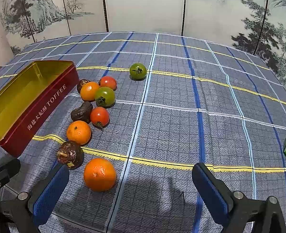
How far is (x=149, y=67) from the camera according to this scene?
355 mm

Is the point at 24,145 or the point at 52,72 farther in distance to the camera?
the point at 52,72

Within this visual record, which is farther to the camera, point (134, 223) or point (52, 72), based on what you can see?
point (52, 72)

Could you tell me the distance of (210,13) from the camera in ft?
2.125

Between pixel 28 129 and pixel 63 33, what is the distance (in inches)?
50.79

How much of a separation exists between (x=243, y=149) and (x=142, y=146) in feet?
0.573

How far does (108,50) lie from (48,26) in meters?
1.160

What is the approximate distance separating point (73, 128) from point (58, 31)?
4.483ft

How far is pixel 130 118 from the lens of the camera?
0.246 metres

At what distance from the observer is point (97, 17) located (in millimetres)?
820

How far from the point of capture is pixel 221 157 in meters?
0.198

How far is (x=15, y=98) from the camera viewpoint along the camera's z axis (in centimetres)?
28.3

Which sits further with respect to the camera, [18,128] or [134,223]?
[18,128]

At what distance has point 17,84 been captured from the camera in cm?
28.2

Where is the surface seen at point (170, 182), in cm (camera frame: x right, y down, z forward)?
(3.7, 8.6, 17.6)

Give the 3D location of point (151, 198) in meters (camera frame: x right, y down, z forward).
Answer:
(0.012, 0.101, 0.163)

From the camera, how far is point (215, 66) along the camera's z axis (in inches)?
15.14
